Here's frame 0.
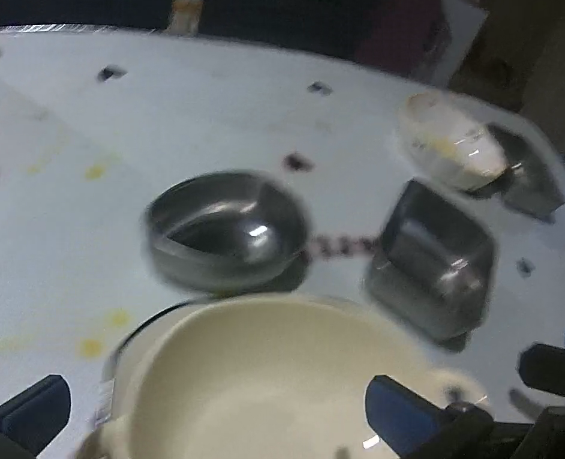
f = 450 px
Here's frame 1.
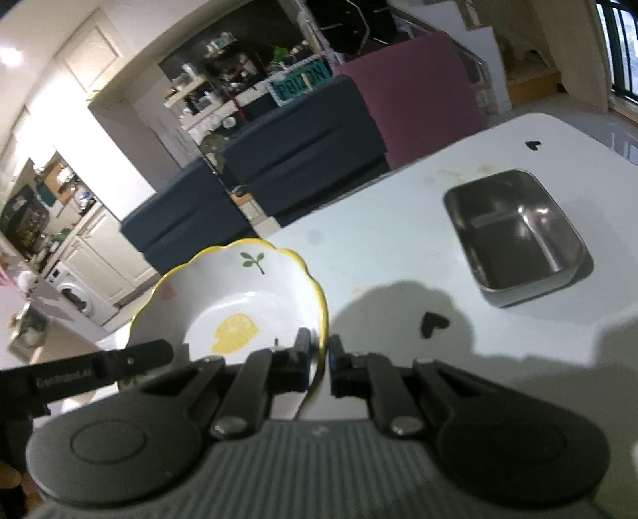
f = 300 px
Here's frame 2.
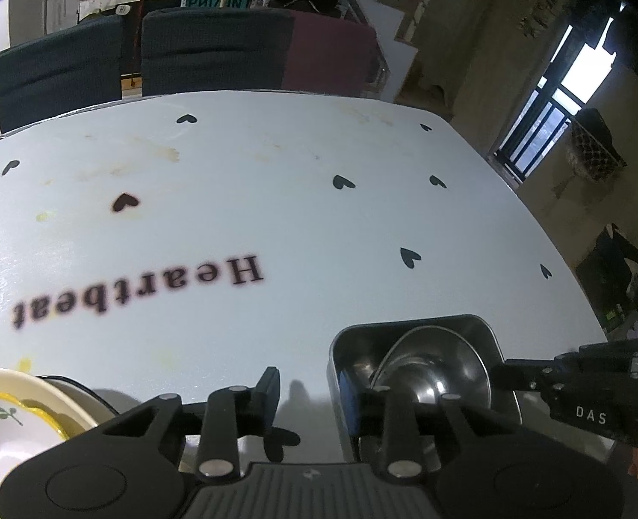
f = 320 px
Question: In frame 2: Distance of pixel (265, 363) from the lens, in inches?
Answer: 7.9

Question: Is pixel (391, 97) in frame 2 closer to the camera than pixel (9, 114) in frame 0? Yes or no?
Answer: no

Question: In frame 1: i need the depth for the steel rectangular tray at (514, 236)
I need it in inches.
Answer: 10.2

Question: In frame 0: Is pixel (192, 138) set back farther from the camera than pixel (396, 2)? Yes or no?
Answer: no

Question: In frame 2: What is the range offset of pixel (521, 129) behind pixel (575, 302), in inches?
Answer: 64.9

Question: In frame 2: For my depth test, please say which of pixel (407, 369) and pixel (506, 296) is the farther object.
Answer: pixel (506, 296)

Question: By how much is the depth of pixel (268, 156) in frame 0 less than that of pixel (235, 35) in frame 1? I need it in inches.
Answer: 39.0

